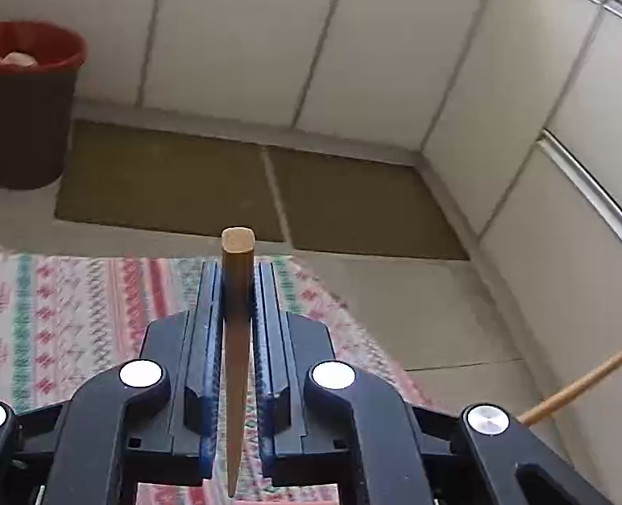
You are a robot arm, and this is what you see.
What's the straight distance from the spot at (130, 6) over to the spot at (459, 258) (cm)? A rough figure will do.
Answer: 102
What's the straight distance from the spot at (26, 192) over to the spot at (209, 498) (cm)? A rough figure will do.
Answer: 82
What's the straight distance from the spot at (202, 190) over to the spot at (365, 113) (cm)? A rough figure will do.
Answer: 50
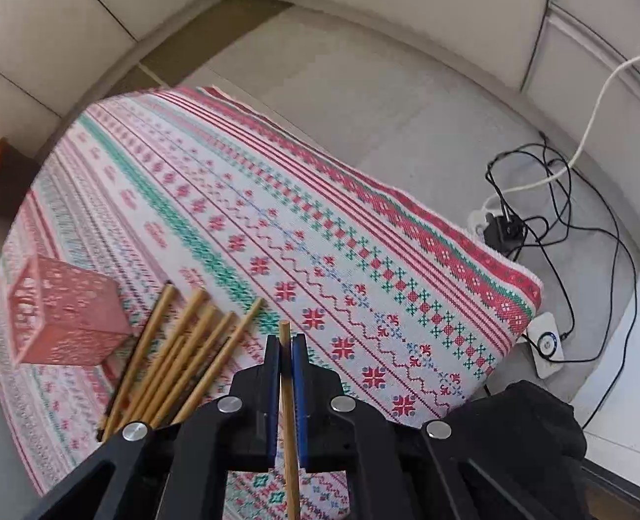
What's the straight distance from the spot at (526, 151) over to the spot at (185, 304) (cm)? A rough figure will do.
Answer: 60
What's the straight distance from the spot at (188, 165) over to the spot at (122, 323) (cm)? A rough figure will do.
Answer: 16
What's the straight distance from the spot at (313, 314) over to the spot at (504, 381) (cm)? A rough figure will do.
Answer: 37
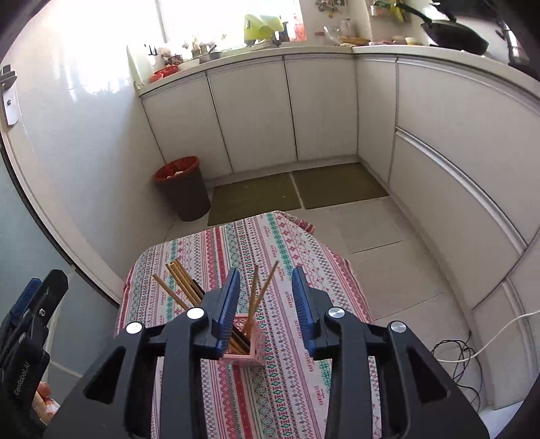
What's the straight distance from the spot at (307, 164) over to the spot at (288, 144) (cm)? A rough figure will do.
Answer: 20
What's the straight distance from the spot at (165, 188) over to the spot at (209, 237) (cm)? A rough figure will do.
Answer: 57
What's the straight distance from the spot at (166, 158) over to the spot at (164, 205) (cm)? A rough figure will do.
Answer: 30
